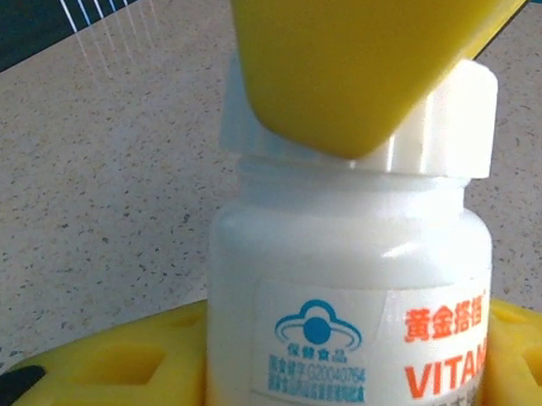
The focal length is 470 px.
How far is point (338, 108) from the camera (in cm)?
5.1
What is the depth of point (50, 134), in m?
0.354
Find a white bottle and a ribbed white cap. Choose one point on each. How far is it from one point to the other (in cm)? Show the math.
White bottle: at (350, 268), depth ~ 5.8 cm
Ribbed white cap: at (443, 139), depth ~ 6.1 cm
Offset across the image ~ 2.0 cm
Depth offset = 6.1 - 5.8 = 0.3 cm
Total distance = sqrt(offset across the image**2 + depth offset**2) = sqrt(2.0**2 + 0.3**2) = 2.0 cm
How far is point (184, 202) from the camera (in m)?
0.291
